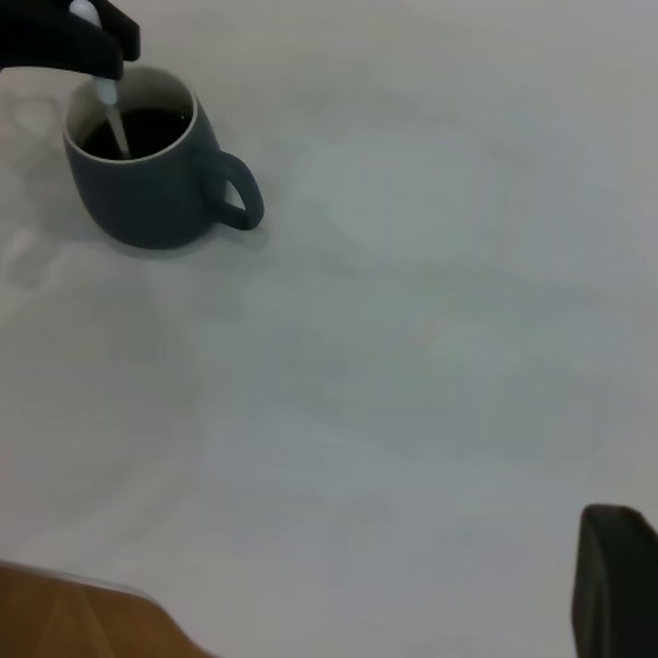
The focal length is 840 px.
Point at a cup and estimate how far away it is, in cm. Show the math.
Location: (159, 202)
Edges: (77, 184), (215, 141)
Size in the image = sqrt((215 - 77)^2 + (184 - 141)^2) = 145 px
True size: about 8.9 cm
Depth = focal length * true size / size in the image = 840 * 8.9 / 145 = 51.6 cm
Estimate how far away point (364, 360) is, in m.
0.531
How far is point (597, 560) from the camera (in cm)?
10.6
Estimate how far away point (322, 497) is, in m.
0.485
